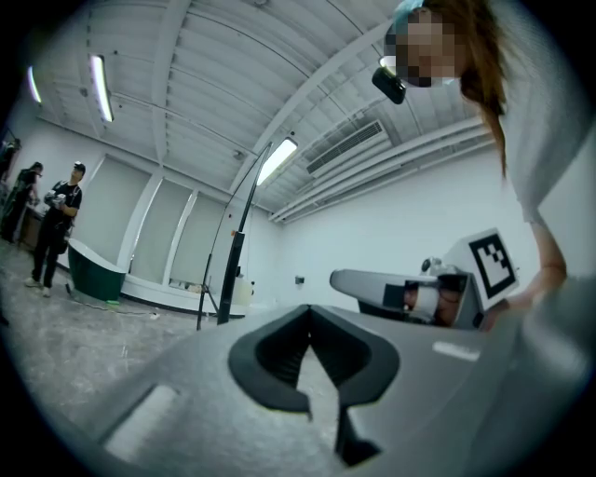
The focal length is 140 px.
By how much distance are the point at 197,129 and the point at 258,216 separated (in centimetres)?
219.5

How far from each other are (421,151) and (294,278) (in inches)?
109.78

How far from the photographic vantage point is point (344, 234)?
2135 mm

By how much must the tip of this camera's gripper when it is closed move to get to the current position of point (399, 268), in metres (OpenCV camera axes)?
(1.094, 0.303, 1.279)

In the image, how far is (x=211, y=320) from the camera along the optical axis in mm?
2016

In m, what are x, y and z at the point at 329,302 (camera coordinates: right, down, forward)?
(0.389, 0.951, 1.928)

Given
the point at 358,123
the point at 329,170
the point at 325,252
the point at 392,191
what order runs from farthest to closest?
the point at 325,252 → the point at 329,170 → the point at 392,191 → the point at 358,123

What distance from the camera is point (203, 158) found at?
207.5cm

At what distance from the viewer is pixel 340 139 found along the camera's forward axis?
1.60 metres

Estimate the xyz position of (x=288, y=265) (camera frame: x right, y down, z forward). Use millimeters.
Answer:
(-305, 591, 2946)

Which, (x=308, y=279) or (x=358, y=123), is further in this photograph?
(x=308, y=279)

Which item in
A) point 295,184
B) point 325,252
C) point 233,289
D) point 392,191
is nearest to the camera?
point 233,289

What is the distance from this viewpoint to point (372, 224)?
5.959 ft

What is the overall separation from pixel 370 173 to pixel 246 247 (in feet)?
8.99

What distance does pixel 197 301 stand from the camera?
2118 millimetres

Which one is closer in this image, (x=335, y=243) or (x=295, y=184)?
(x=335, y=243)

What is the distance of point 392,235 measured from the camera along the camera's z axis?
1.57m

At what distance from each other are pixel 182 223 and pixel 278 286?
236.3 centimetres

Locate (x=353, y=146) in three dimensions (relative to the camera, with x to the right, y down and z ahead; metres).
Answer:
(0.614, -1.099, 1.476)

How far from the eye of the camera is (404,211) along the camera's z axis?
151.9cm

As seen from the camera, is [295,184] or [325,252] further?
[295,184]

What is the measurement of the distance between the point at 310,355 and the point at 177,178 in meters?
3.97

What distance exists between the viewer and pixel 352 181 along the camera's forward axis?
1920mm

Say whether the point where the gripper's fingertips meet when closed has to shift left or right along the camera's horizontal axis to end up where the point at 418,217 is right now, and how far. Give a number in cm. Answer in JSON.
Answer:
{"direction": "right", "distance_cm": 135.5}

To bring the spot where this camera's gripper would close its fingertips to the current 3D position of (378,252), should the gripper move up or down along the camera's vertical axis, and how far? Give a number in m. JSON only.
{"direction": "down", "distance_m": 0.144}

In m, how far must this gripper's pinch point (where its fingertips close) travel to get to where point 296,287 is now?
2.59

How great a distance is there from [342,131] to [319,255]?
187.5 cm
